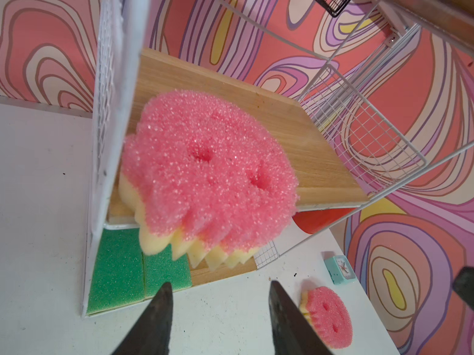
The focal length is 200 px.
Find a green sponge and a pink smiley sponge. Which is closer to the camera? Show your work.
Green sponge: pixel (116, 289), depth ≈ 26.5 cm
Pink smiley sponge: pixel (210, 182), depth ≈ 9.6 cm
Compare the depths: 9.6 < 26.5
Closer to the camera: pink smiley sponge
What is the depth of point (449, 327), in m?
0.457
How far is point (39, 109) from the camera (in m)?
0.408
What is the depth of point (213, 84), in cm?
24.4
